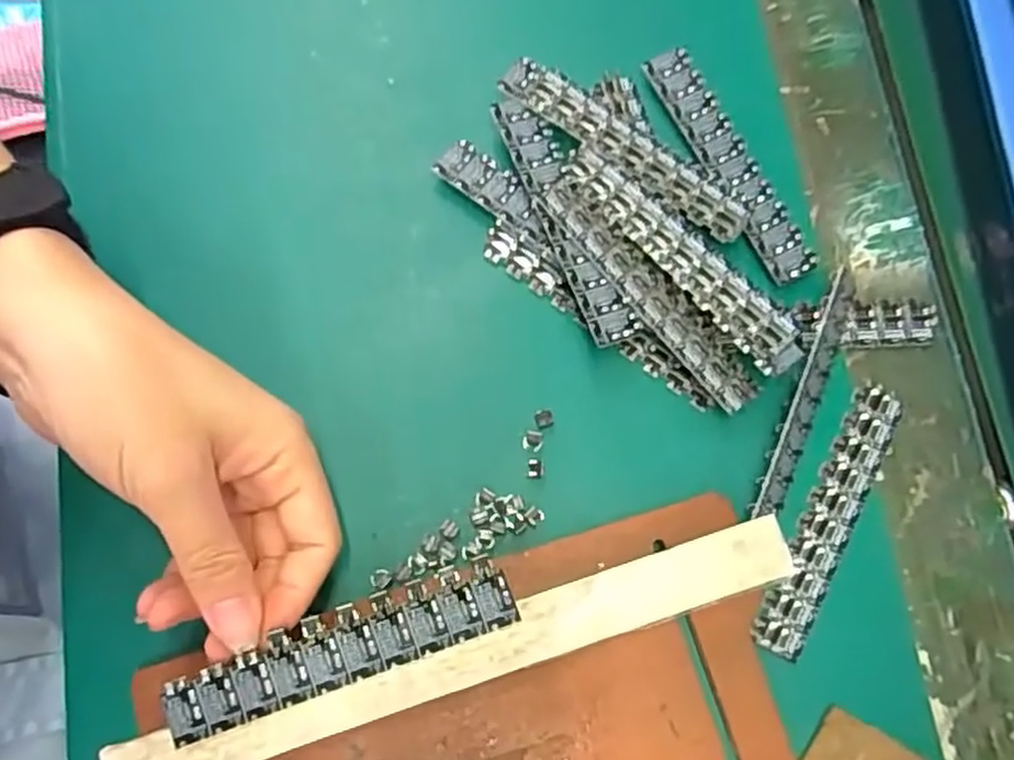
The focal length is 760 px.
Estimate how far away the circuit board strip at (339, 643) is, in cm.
23.2
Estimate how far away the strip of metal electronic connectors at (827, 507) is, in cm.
28.3
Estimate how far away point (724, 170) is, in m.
0.301
